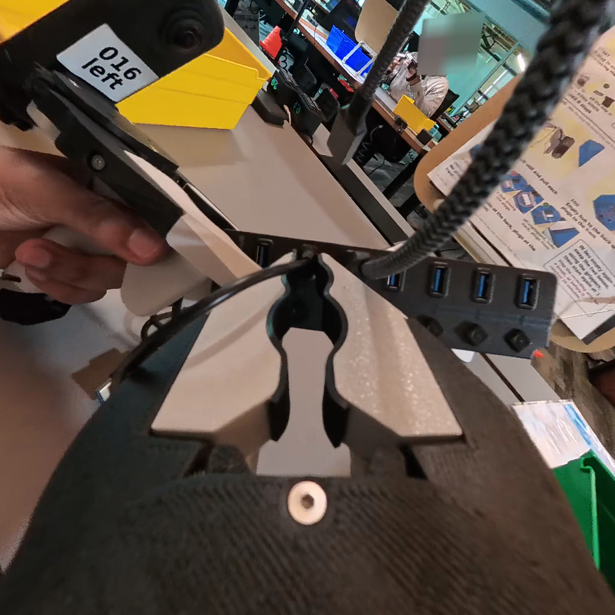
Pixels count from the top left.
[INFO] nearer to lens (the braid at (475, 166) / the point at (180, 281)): braid at (475, 166)
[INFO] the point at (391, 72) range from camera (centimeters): 218.6
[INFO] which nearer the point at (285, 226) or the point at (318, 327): point at (318, 327)
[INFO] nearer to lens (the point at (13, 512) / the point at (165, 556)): point at (165, 556)
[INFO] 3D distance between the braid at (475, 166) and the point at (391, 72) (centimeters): 279.1
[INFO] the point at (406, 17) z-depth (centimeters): 9.9
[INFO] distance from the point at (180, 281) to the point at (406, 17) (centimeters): 13.5
